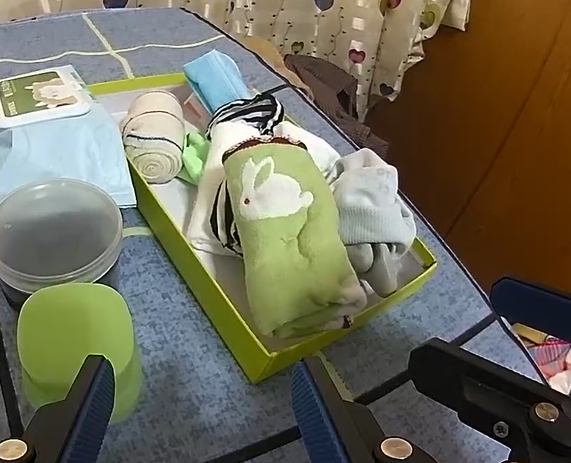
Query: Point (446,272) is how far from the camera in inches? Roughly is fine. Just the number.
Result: 13
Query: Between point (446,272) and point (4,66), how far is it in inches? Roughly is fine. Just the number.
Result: 20
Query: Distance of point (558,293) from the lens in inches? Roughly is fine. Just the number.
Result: 6
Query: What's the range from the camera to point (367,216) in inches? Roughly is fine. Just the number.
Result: 10
